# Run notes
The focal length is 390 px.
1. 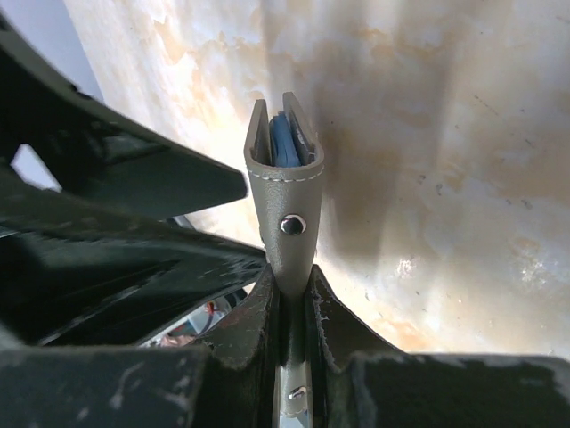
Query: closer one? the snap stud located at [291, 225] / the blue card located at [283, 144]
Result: The snap stud is nearer the lens.
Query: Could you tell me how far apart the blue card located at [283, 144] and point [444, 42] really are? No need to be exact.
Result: Roughly 2 inches in a straight line.
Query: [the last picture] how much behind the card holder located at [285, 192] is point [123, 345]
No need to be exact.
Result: 2 inches behind.
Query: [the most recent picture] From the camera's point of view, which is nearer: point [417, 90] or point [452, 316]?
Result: Point [417, 90].
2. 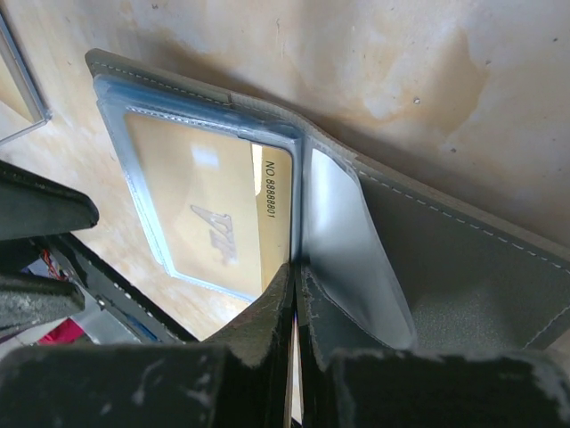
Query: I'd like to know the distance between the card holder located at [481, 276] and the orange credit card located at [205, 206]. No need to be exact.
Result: approx 4 inches
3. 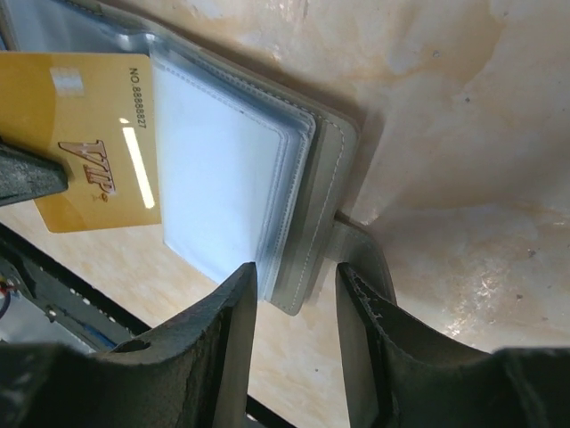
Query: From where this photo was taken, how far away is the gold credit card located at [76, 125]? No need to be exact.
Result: I'd estimate 6 inches.
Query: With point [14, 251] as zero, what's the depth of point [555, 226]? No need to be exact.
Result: About -12 inches.
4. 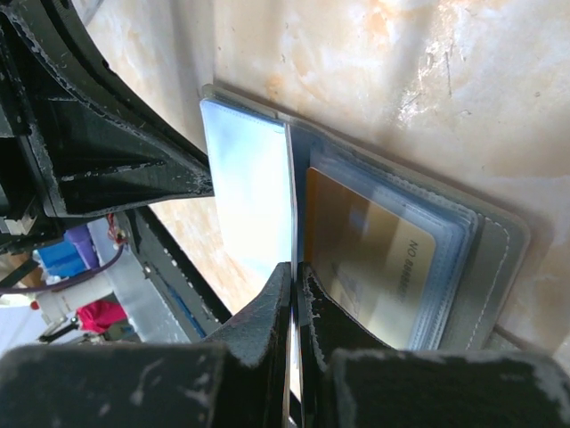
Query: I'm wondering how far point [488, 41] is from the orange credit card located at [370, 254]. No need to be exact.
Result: Roughly 3 inches in a straight line.
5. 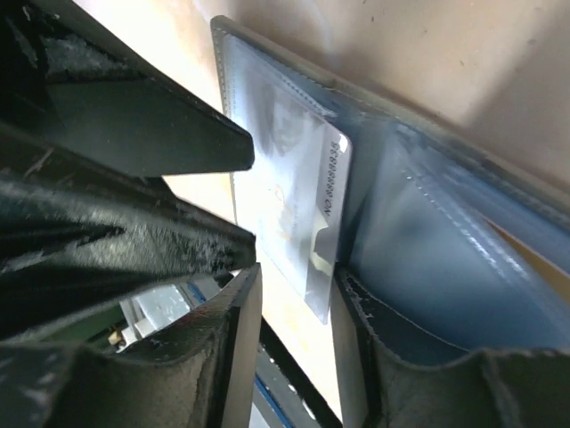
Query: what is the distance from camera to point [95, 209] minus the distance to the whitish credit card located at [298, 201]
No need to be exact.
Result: Roughly -2 inches.
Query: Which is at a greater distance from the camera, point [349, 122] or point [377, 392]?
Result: Point [349, 122] is further.
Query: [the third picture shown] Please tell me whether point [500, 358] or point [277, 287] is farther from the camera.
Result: Probably point [277, 287].
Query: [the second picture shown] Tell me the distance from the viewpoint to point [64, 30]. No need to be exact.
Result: It's roughly 6 inches from the lens.
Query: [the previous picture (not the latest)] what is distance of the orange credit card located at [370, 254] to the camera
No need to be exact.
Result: 5 inches from the camera.
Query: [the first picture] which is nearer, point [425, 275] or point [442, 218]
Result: That would be point [442, 218].
